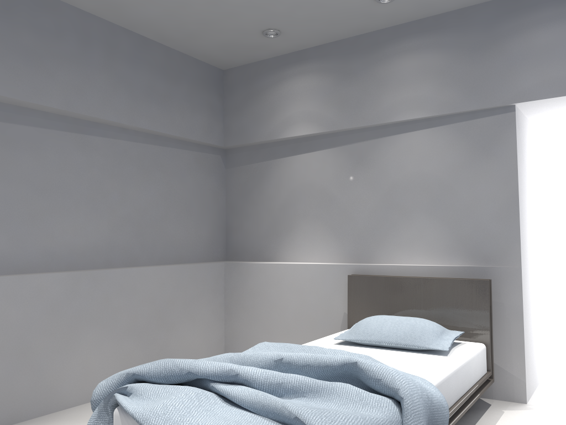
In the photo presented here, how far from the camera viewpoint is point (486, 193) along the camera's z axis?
3430 mm

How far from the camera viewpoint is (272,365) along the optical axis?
2.24m

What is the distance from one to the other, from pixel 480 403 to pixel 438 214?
1.31m

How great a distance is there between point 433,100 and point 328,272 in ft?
5.04

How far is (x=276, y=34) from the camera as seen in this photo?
3937 mm

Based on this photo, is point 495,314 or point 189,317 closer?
point 495,314

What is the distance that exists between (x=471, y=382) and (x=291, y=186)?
7.29 feet

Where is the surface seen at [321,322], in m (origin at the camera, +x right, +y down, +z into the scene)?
(0.31, 0.89, 3.96)

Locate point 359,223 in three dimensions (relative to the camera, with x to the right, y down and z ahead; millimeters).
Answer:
(618, 88, 3986)

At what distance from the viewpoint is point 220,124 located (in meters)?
4.69

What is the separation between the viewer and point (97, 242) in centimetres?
365

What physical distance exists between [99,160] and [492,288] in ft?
9.78

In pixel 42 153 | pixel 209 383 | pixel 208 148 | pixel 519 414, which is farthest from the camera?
pixel 208 148

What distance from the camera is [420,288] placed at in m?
3.45

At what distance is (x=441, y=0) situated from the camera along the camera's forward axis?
3.42 metres

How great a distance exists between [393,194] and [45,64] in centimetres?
264

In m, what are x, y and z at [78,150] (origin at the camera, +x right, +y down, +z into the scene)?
(-1.49, -0.45, 3.56)

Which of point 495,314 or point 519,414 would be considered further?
point 495,314

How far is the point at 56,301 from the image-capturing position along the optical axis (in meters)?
3.22

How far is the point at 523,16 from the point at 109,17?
2.92 meters

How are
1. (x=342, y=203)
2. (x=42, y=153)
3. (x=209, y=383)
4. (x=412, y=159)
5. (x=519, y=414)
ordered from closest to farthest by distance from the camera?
(x=209, y=383), (x=519, y=414), (x=42, y=153), (x=412, y=159), (x=342, y=203)

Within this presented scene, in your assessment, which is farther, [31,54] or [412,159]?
[412,159]

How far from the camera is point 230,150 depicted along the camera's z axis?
482 cm
